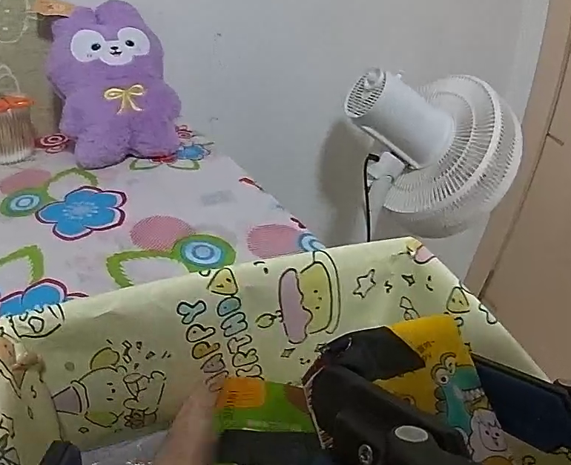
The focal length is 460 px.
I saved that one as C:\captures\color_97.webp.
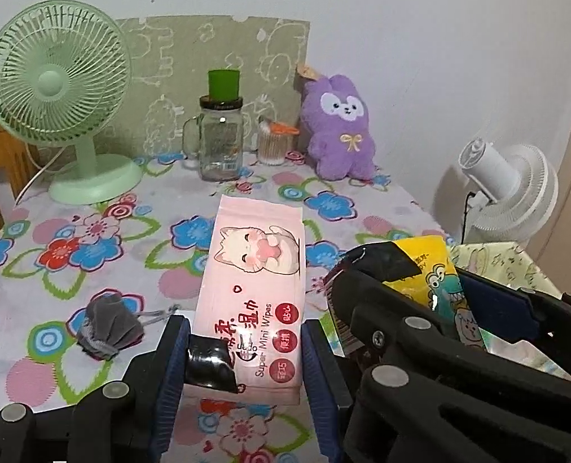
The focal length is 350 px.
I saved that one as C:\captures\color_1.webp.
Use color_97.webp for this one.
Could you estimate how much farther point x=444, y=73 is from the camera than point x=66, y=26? 432 millimetres
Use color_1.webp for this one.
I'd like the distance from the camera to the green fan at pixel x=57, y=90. 341 millimetres
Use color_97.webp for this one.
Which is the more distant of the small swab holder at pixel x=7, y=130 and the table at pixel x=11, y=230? the small swab holder
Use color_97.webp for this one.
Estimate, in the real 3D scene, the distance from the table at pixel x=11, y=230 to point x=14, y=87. 260 millimetres
